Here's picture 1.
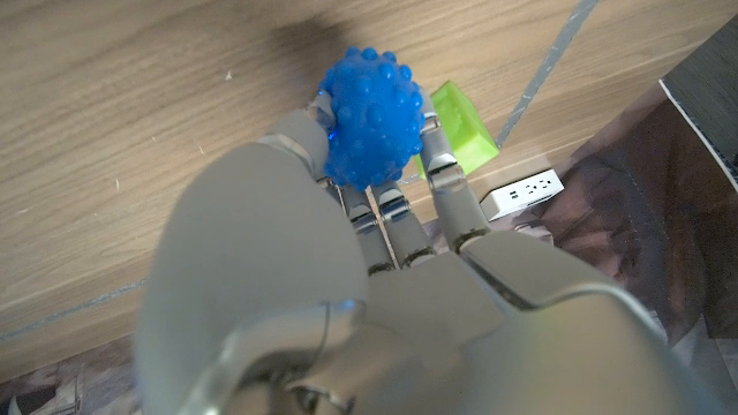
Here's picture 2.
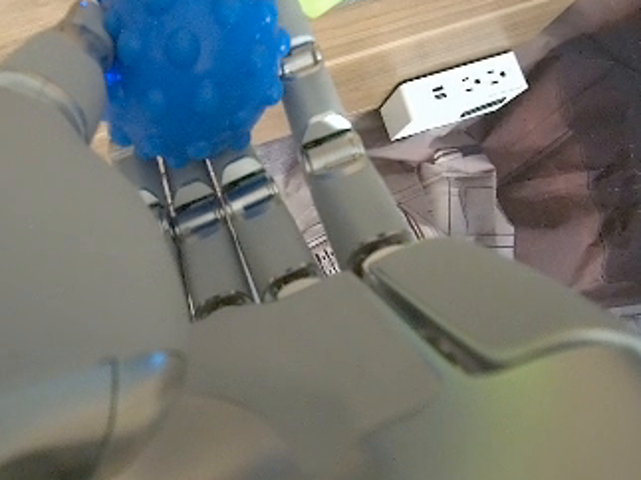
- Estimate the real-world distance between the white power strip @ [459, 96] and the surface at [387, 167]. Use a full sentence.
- From the white power strip @ [459, 96] to the surface at [387, 167] it is 11.0 centimetres.
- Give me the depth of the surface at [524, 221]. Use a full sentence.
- From where the picture was taken, the surface at [524, 221] is about 63.3 centimetres away.
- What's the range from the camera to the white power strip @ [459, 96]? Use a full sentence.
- From the viewpoint of this photo, the white power strip @ [459, 96] is 56.6 centimetres away.
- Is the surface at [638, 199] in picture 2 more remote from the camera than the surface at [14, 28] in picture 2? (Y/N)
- Y
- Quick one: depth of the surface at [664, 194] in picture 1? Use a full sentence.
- The depth of the surface at [664, 194] in picture 1 is 52.5 centimetres.
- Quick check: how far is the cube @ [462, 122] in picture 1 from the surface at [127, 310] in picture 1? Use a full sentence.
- distance from the cube @ [462, 122] in picture 1 to the surface at [127, 310] in picture 1 is roughly 59.8 centimetres
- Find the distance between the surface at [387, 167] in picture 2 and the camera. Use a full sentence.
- Looking through the camera, the surface at [387, 167] in picture 2 is about 61.7 centimetres away.
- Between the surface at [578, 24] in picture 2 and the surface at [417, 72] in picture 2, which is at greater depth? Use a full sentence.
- Of the surface at [578, 24] in picture 2 and the surface at [417, 72] in picture 2, the one farther from the camera is the surface at [578, 24] in picture 2.
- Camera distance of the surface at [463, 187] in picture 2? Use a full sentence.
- Seen from the camera, the surface at [463, 187] in picture 2 lies at a depth of 62.3 centimetres.
